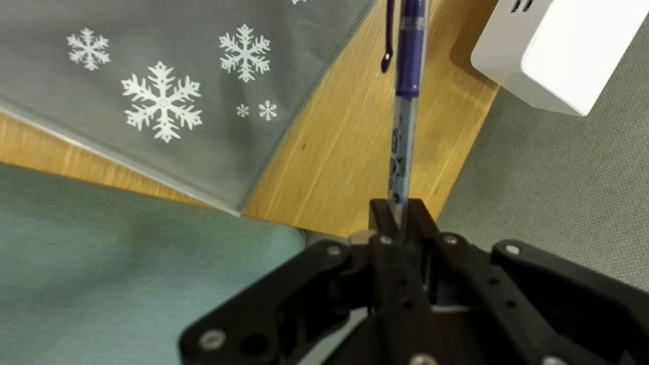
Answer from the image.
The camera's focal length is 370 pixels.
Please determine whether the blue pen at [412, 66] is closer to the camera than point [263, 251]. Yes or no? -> yes
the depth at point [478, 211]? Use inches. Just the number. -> 16
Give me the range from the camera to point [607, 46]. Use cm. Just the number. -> 22
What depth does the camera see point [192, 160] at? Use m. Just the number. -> 0.23
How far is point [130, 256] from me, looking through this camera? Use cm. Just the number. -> 52
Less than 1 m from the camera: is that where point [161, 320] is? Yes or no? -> yes
